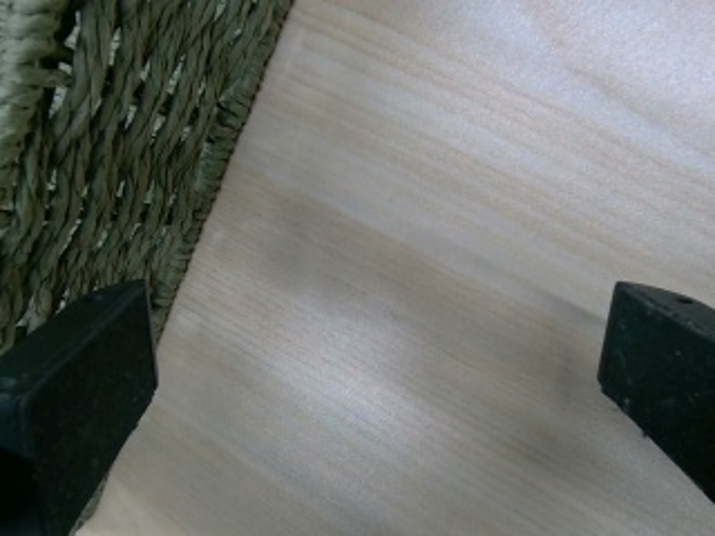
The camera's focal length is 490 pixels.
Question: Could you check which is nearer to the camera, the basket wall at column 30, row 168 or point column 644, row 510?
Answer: the basket wall at column 30, row 168

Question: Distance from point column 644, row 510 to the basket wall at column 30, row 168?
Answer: 15.0 cm

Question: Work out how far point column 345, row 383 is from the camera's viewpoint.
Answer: 13.7 cm

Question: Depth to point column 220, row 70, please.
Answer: 11.7 cm

